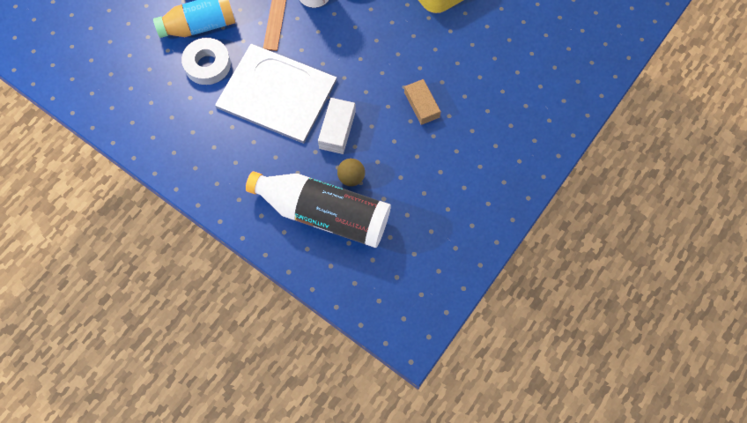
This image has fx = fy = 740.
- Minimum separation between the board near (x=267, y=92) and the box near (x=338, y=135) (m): 0.012
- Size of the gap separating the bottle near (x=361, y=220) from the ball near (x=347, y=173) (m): 0.015
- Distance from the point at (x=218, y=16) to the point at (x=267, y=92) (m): 0.142
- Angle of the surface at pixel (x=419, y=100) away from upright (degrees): 90
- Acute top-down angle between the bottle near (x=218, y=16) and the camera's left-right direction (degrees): 19
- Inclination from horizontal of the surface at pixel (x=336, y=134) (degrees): 0
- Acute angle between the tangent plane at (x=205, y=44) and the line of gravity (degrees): 89
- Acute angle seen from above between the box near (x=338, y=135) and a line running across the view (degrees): 76
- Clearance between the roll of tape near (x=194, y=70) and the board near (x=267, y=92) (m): 0.012
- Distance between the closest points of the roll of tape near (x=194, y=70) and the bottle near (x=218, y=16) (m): 0.013
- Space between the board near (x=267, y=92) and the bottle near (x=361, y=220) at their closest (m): 0.067
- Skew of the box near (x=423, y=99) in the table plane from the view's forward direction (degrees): 24
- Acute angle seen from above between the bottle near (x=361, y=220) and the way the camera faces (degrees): 71
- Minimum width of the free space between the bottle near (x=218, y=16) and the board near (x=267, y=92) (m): 0.042
